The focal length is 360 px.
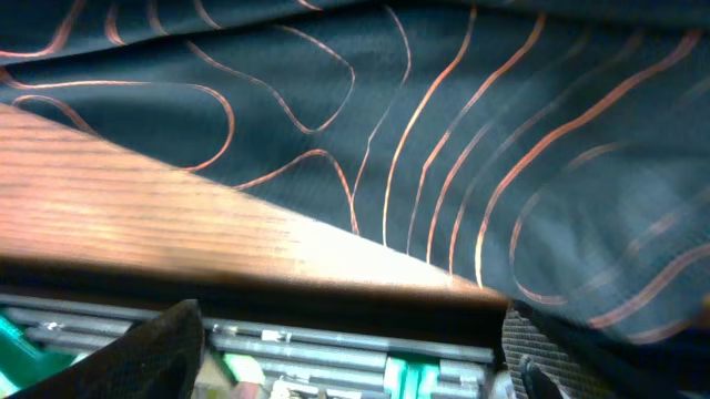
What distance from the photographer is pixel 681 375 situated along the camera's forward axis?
0.123m

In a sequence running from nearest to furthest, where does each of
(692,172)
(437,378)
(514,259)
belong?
(692,172), (514,259), (437,378)

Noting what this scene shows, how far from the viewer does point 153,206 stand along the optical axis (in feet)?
0.483

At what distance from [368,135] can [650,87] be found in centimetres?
7.2

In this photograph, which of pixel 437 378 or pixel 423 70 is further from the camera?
pixel 437 378

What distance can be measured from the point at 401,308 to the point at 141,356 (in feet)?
0.372

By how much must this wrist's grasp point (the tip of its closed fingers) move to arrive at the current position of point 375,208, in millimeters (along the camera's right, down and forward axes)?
(9, -31, 33)

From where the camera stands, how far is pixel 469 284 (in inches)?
5.71

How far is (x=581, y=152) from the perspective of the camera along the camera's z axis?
101 millimetres

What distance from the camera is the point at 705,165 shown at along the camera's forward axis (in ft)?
0.318

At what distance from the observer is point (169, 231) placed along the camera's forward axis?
156mm

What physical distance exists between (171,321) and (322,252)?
7.3cm

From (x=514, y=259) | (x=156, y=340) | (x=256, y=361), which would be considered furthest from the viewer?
(x=256, y=361)

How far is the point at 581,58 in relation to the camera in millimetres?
86

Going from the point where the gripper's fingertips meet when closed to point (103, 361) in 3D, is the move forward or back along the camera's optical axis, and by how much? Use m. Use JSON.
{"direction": "back", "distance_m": 0.032}

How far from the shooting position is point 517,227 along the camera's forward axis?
12.2 centimetres

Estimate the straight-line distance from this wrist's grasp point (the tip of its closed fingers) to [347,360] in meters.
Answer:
0.079

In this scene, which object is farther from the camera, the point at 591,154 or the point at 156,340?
the point at 591,154

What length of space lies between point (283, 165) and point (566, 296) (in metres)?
0.115

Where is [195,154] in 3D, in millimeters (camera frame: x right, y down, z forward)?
(-54, -15, 125)

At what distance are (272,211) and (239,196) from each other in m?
0.014

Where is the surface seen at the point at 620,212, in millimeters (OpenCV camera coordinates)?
(84, 5, 112)

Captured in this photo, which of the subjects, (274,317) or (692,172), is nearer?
(692,172)

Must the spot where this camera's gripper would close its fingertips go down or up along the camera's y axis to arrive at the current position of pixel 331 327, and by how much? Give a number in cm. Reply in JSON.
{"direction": "down", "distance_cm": 2.3}

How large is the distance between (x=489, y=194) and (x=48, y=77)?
14.8cm

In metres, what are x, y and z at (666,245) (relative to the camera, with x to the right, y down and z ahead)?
(0.101, 0.015, 0.115)

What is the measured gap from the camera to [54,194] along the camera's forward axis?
15.3 cm
